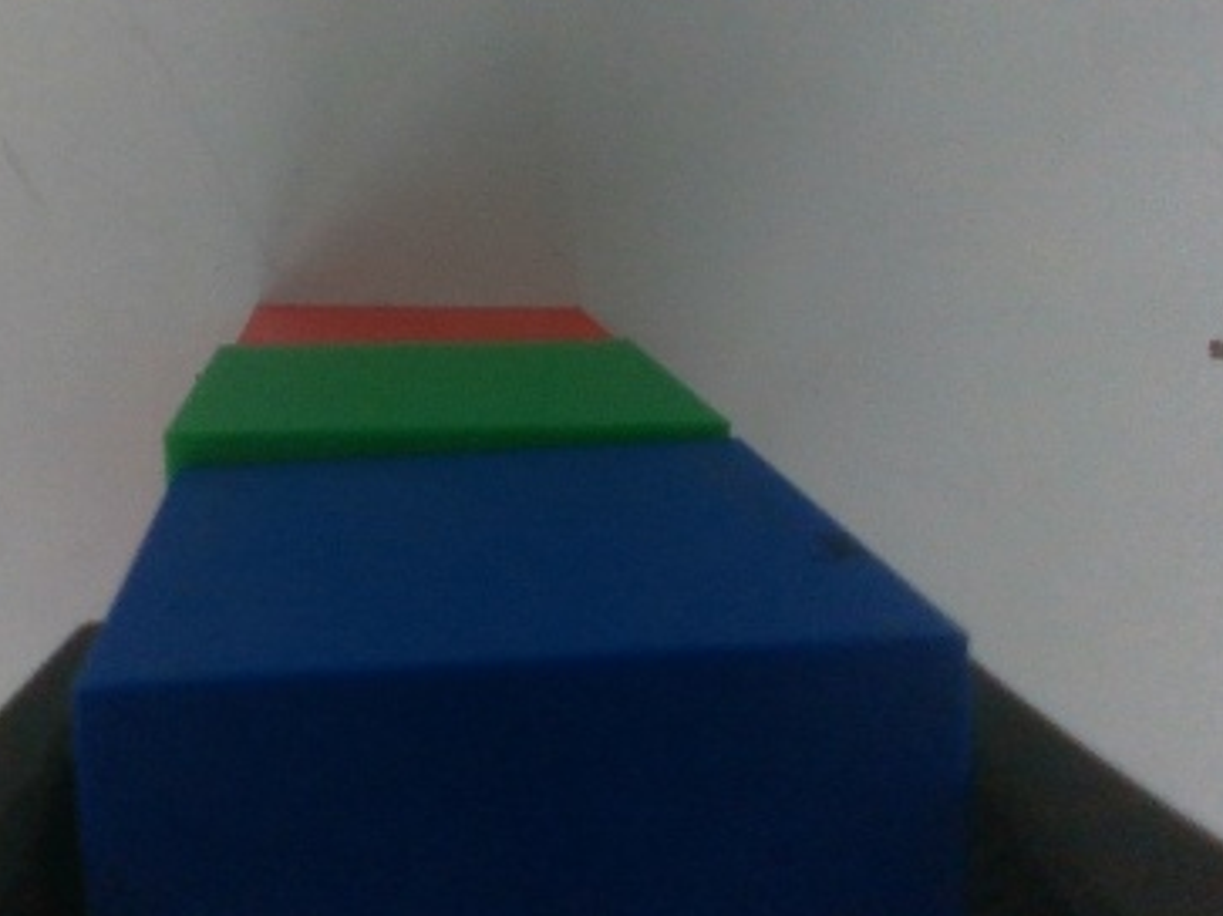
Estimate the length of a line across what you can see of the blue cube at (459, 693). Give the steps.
Physical span ≈ 5.7 cm
Edge pixels: (75, 693), (965, 693)
Apparent span = 965 − 75 = 890 px
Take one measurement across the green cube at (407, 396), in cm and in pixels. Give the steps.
Physical span ≈ 6.0 cm
Edge pixels: (180, 412), (674, 379)
Apparent span = √((674 − 180)² + (412 − 379)²) = 495 px
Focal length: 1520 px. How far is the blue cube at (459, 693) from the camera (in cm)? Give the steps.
Depth = focal length × physical span ÷ apparent span = 1520 × 5.7 ÷ 890 = 9.7 cm
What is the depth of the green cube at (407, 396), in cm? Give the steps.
Depth = focal length × physical span ÷ apparent span = 1520 × 6.0 ÷ 495 = 18.4 cm
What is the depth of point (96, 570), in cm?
23.5
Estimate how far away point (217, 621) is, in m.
0.108
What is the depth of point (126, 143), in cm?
22.5
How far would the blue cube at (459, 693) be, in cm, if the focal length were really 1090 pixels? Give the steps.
Depth = focal length × physical span ÷ apparent span = 1090 × 5.7 ÷ 890 = 7.0 cm
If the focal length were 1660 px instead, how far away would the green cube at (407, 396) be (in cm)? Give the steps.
Depth = focal length × physical span ÷ apparent span = 1660 × 6.0 ÷ 495 = 20.1 cm
